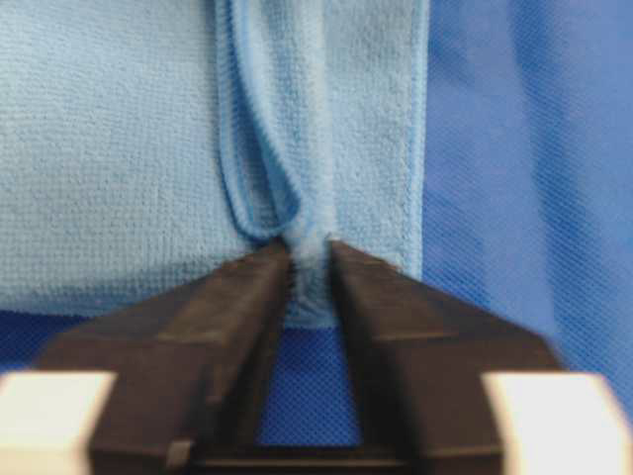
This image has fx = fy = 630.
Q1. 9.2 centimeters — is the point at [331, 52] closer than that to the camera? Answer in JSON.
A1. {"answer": false}

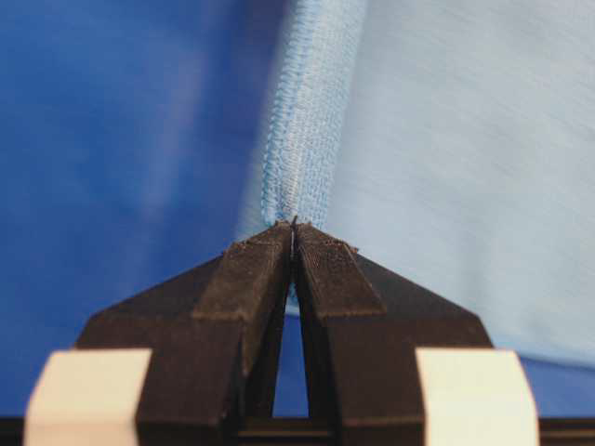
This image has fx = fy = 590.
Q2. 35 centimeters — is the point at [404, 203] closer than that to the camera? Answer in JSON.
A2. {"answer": true}

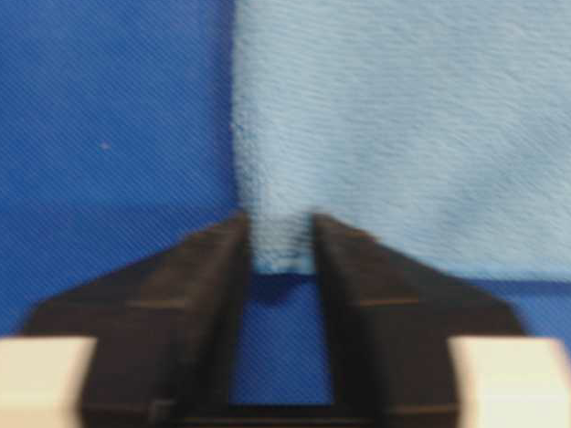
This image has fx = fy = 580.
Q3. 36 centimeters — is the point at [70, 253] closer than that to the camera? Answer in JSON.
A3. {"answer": true}

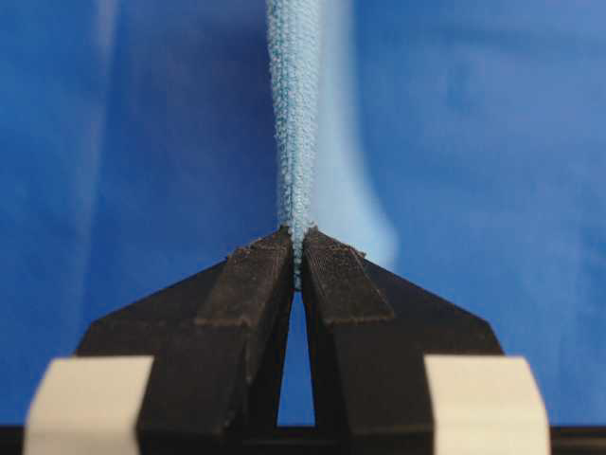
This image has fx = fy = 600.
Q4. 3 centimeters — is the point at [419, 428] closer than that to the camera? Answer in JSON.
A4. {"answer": false}

